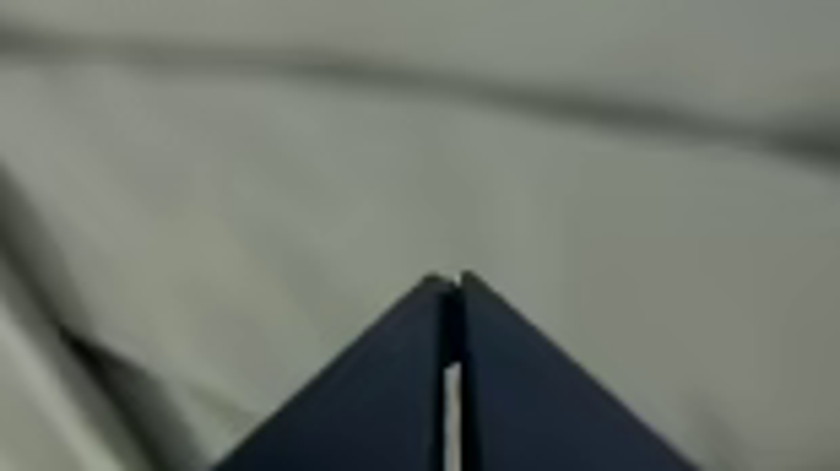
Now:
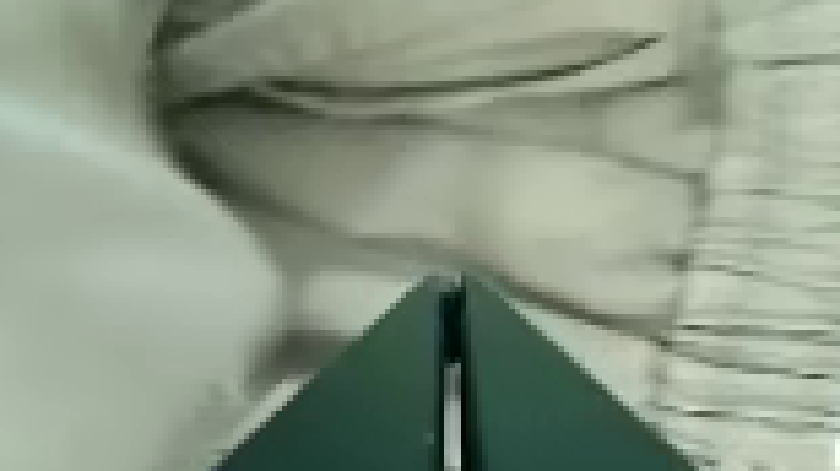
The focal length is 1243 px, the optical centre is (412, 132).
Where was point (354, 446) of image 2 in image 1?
on the gripper
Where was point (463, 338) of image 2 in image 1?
on the gripper
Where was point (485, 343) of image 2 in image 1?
on the gripper
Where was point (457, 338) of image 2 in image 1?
on the gripper
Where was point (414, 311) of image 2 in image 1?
on the gripper
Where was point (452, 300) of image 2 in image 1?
on the gripper
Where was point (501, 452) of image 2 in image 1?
on the gripper
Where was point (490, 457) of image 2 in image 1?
on the gripper
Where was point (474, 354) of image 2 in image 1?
on the gripper
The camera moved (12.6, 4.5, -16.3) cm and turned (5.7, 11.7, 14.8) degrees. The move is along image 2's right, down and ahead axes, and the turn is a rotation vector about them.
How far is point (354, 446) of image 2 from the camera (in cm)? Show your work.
In image 1: it moves with the camera, so can't triangulate
Depth by eye ≈ 13.6 cm
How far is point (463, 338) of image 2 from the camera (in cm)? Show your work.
In image 1: it moves with the camera, so can't triangulate
Depth by eye ≈ 17.2 cm
